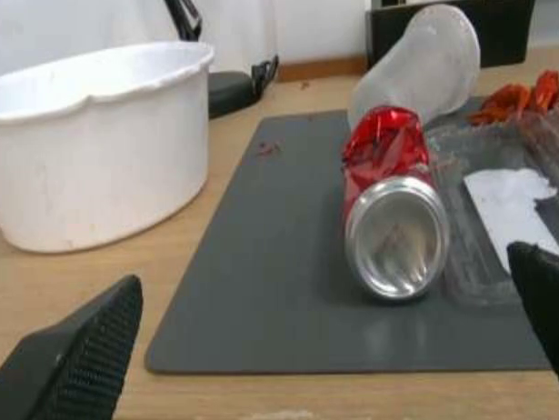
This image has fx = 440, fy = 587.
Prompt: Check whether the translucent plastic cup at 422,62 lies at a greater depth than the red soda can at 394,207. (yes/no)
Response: yes

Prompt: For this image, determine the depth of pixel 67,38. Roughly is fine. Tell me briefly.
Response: It's 85 centimeters away.

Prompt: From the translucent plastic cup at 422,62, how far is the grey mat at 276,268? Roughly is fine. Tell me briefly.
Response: About 25 centimeters, straight-line.

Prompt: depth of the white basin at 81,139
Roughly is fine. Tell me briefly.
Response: Looks like 32 centimeters.

